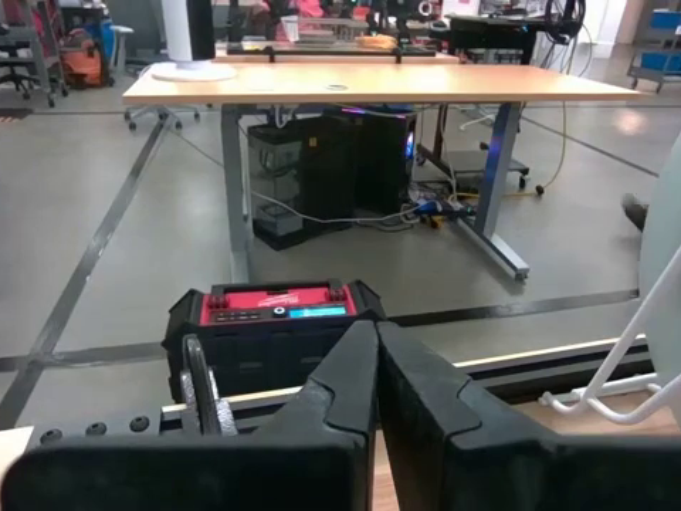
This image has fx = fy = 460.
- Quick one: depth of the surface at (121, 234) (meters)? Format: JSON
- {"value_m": 2.20}
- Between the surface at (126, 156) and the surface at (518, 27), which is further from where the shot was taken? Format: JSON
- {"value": "surface at (126, 156)"}
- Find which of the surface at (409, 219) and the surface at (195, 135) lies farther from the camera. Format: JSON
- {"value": "surface at (195, 135)"}
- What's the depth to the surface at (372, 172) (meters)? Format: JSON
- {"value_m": 2.43}
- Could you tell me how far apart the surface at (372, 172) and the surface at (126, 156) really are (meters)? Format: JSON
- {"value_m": 1.83}
